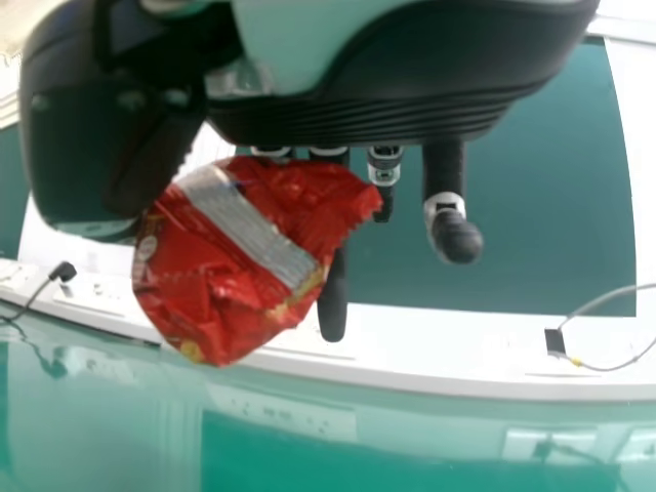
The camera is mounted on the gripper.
**Question:** From the camera's point of view, is pixel (94, 251) more than 10 inches away?
**Answer:** yes

**Question:** Given 8 inches, is pixel (396, 381) nearer the camera than that?
**Answer:** no

**Question:** Give me the depth of pixel (23, 185). I need it in inches.
**Answer:** 35.5 inches

**Question:** How much distance lies between pixel (290, 359) and pixel (23, 185), point to point? I need it in inches.
**Answer:** 41.8 inches

**Question:** Checking: how far is pixel (509, 125) from my camera right now? I need it in inches.
**Answer:** 20.1 inches

